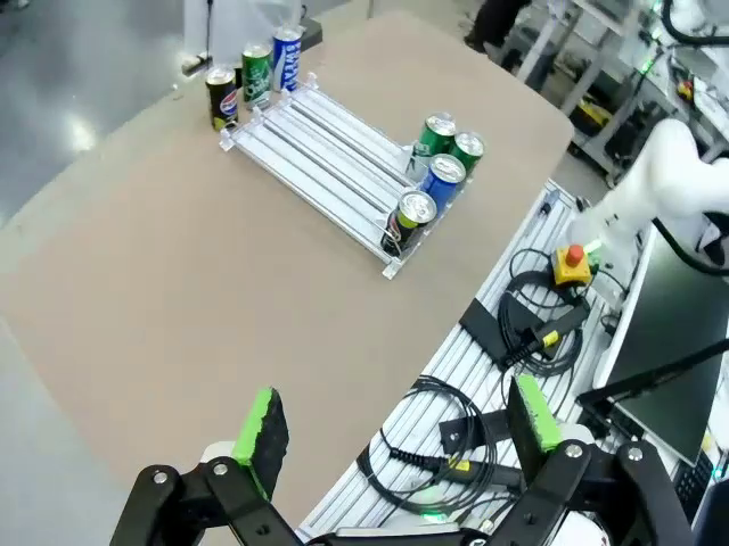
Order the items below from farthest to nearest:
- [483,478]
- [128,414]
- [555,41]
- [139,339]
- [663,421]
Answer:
[555,41], [663,421], [483,478], [139,339], [128,414]

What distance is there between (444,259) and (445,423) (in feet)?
0.966

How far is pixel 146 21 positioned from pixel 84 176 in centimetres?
139.9

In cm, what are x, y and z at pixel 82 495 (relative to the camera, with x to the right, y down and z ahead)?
(-95.9, 74.3, 103.3)

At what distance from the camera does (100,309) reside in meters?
0.524

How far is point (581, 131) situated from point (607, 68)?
652mm

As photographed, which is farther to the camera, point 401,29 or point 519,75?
point 519,75

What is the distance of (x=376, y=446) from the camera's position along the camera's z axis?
26.10 inches

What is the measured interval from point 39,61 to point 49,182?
3.995 feet

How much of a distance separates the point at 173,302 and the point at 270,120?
378 millimetres

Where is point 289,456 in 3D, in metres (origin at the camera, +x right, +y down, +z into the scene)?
(-0.097, 0.235, 0.503)

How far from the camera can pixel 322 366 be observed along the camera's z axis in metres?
0.561

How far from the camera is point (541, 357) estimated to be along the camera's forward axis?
0.782 m

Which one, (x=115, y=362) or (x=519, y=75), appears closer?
(x=115, y=362)

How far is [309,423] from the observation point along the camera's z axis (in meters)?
0.526

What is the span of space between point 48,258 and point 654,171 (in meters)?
1.111

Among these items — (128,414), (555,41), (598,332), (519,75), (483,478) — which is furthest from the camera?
(555,41)

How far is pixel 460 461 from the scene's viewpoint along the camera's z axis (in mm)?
656

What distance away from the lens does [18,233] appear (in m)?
1.375

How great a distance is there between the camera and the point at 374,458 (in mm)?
653

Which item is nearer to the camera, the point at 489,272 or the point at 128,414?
the point at 128,414

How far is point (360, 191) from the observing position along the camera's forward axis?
0.683m

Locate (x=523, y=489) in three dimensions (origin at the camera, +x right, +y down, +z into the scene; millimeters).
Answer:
(288, 382, 639)
